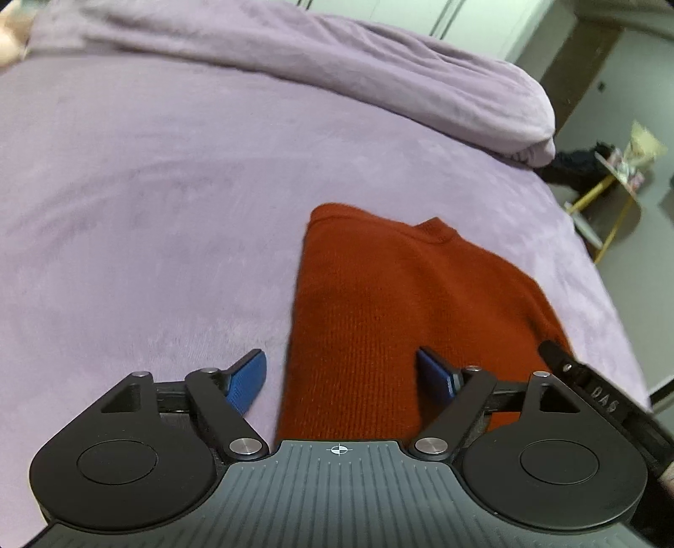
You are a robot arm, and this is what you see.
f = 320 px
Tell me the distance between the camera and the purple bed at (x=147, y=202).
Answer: Approximately 0.189 metres.
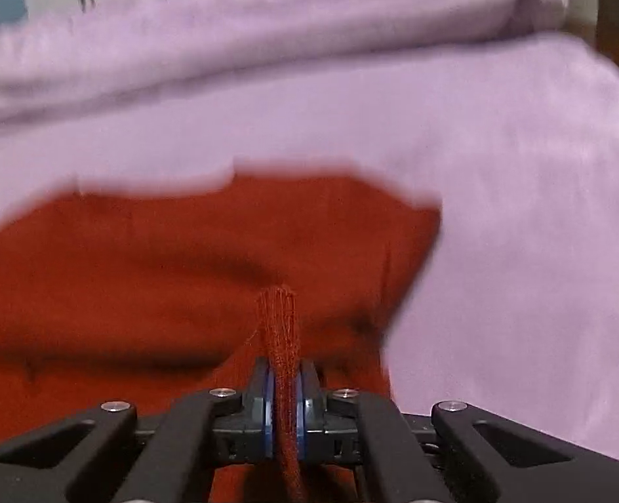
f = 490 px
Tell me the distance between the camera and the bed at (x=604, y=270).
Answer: Approximately 0.266 metres.
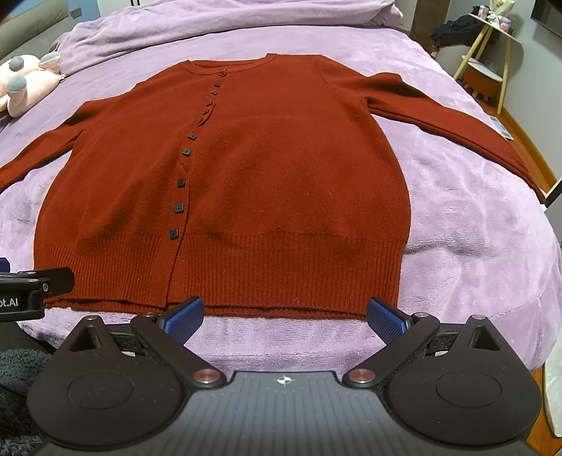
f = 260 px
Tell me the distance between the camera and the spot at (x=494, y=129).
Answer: Approximately 0.366 metres.
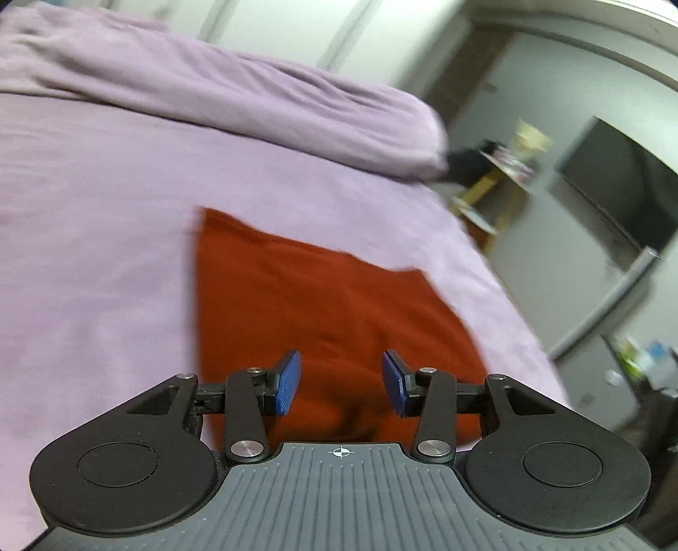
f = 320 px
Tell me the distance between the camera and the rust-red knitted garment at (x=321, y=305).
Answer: Approximately 0.303 metres.
